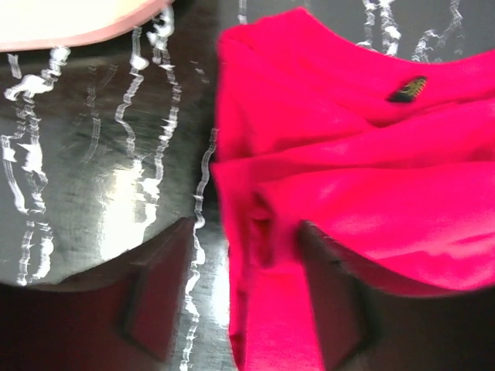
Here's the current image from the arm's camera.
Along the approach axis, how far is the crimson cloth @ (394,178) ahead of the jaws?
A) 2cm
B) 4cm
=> A)
